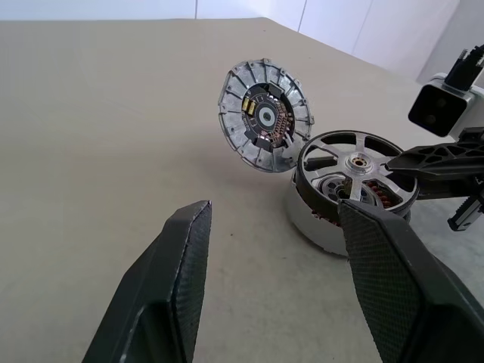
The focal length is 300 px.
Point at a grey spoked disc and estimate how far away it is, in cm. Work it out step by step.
Pixel: (265, 116)
Edges: (246, 61), (283, 171)
Apparent size = √((283 − 246)² + (171 − 61)²) = 116 px
Physical size ≈ 8.7 cm
Distance = focal length × physical size ÷ apparent size = 300 × 8.7 ÷ 116 = 22.5 cm
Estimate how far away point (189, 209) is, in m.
0.089
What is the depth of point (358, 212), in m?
0.089
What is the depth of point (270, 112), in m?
0.231
